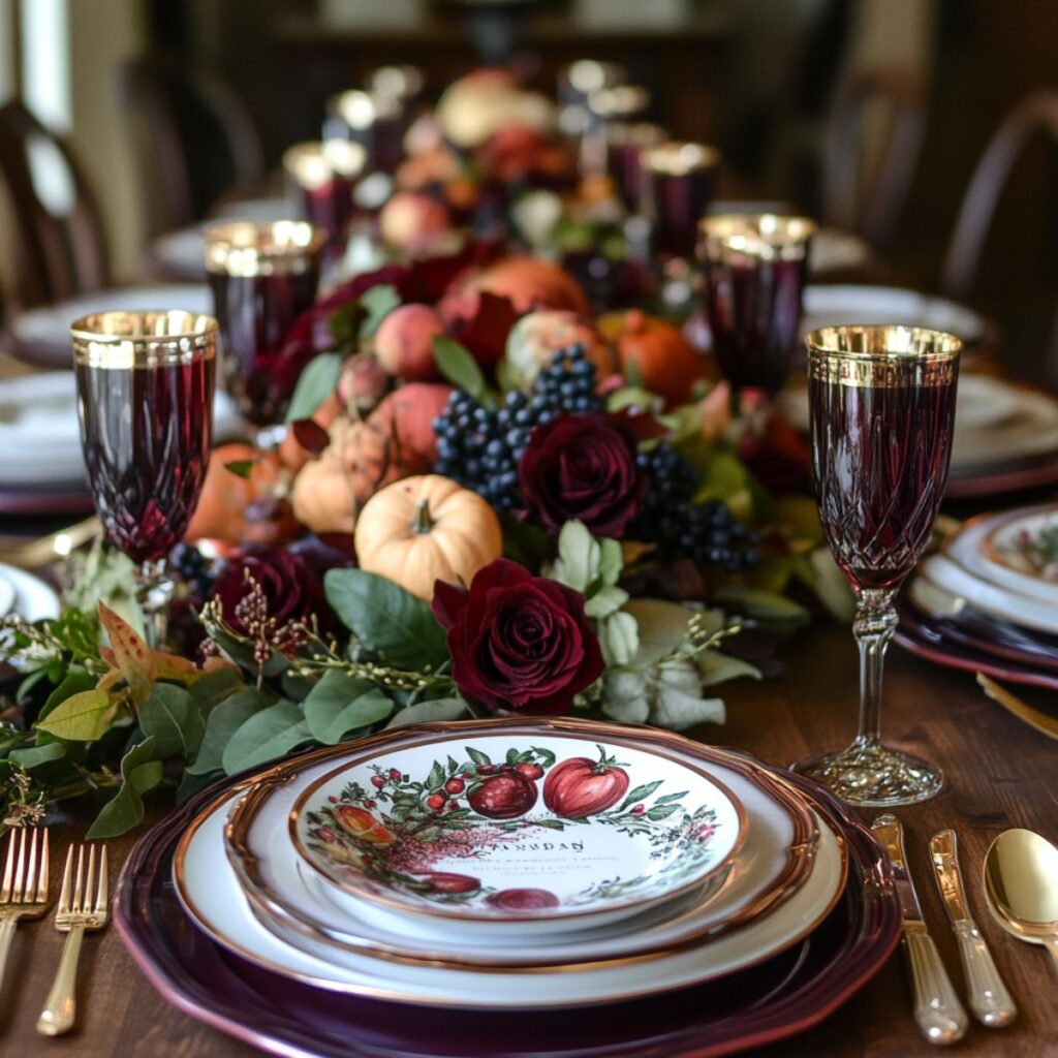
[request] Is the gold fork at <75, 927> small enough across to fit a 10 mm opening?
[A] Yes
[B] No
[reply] [B] No
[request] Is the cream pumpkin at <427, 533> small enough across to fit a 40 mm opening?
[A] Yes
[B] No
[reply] [B] No
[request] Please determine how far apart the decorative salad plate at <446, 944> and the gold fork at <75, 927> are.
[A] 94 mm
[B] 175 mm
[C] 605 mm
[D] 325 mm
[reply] [B] 175 mm
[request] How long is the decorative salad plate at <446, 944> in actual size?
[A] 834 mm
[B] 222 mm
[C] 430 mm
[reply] [B] 222 mm
